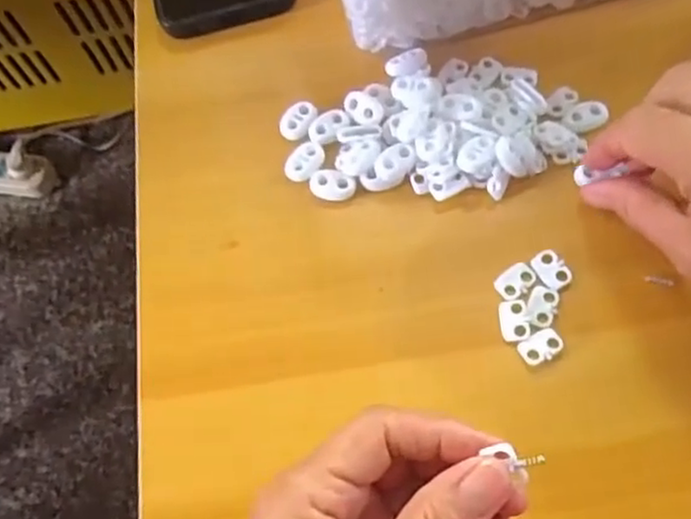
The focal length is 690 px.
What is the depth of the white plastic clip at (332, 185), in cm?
34.1
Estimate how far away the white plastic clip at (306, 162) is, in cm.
34.6
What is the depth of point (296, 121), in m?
0.353
